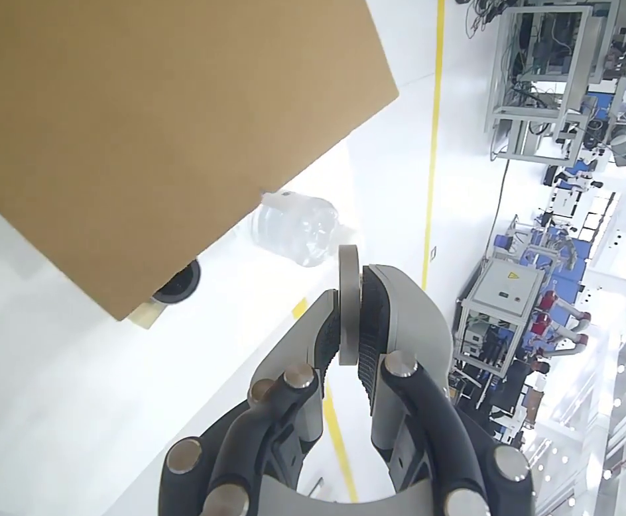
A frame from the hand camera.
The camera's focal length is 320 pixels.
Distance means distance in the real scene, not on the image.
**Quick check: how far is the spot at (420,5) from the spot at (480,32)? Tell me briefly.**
I'd say 1.00 m.

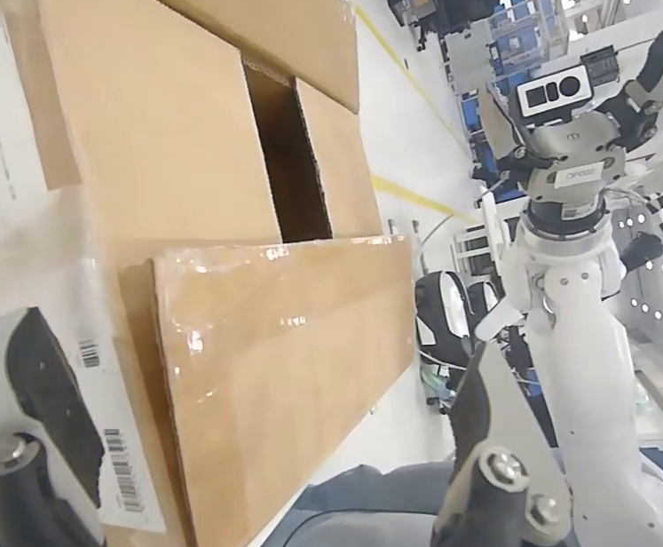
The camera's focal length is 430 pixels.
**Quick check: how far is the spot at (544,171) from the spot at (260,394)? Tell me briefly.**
I'd say 0.31 m.

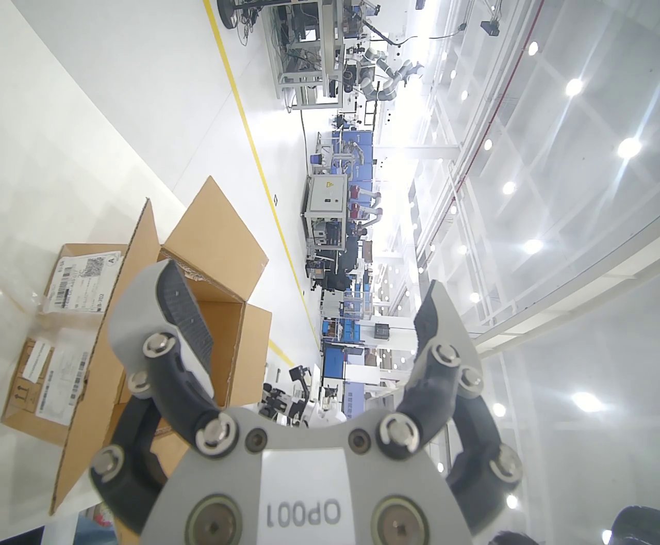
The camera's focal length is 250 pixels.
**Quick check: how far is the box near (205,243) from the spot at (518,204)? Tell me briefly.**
I'd say 6.03 m.

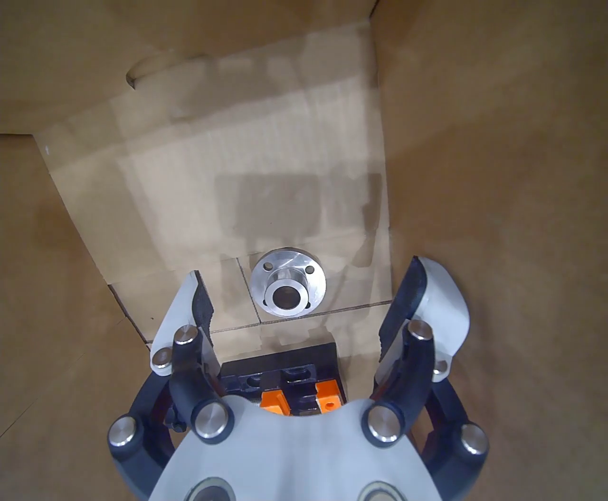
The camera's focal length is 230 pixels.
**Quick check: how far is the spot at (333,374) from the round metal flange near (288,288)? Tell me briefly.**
I'd say 0.08 m.

